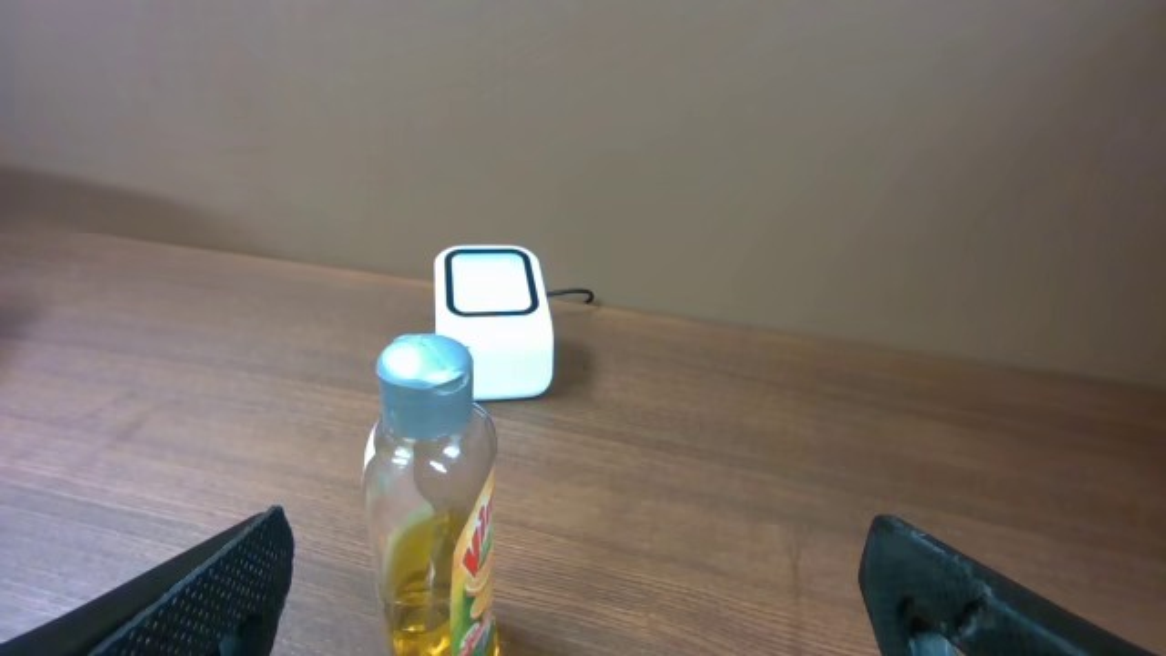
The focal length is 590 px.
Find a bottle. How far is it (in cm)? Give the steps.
Pixel: (434, 440)
Edges: (365, 495), (492, 494)
Size in pixels = sqrt((492 - 365)^2 + (495 - 494)^2) = 127 px
Real size ≈ 4.4 cm
Distance = focal length * real size / size in pixels = 590 * 4.4 / 127 = 20.4 cm
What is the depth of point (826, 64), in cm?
50.6
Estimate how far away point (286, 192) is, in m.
0.68
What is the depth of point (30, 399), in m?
0.42
